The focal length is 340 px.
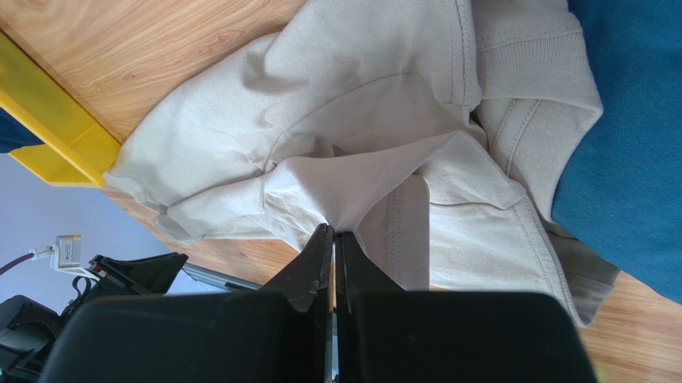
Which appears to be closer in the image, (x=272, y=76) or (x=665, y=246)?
(x=665, y=246)

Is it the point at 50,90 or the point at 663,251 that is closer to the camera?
the point at 663,251

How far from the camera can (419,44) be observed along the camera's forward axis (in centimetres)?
17.0

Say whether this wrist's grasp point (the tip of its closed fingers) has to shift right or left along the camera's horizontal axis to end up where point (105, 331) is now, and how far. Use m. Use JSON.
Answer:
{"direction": "left", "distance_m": 0.021}

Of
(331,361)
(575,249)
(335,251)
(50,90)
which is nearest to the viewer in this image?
(331,361)

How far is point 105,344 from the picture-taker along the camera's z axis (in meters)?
0.031

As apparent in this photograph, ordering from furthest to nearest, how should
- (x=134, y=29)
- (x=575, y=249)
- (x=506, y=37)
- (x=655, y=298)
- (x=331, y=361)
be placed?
1. (x=134, y=29)
2. (x=655, y=298)
3. (x=575, y=249)
4. (x=506, y=37)
5. (x=331, y=361)

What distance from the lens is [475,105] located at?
16.2 cm

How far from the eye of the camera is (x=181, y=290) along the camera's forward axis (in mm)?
974

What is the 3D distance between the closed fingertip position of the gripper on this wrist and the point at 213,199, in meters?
0.315

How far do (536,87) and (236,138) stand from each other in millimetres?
243

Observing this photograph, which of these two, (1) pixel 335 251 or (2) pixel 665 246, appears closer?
(1) pixel 335 251

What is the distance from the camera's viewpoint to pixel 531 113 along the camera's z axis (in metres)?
0.148

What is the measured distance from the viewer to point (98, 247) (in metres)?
0.784

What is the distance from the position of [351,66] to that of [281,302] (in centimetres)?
18.3

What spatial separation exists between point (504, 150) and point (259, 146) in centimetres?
20.6

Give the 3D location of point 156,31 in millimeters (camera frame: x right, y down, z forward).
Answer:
(-140, -124, 264)

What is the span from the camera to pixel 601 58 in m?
0.127

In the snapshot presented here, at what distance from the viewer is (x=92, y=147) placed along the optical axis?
0.438 meters

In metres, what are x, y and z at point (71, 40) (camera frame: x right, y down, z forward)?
(-0.257, -0.146, 0.329)

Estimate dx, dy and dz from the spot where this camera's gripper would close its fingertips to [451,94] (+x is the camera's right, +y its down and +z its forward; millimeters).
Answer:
(56, -64, 17)

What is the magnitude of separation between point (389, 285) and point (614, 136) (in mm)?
117

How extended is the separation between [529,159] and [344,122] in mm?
117

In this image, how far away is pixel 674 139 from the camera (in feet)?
0.404

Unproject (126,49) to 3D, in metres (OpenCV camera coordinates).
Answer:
(-0.184, -0.124, 0.299)

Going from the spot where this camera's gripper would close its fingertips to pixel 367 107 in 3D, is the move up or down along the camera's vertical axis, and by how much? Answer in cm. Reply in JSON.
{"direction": "up", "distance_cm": 7.0}

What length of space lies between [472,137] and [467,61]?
41mm
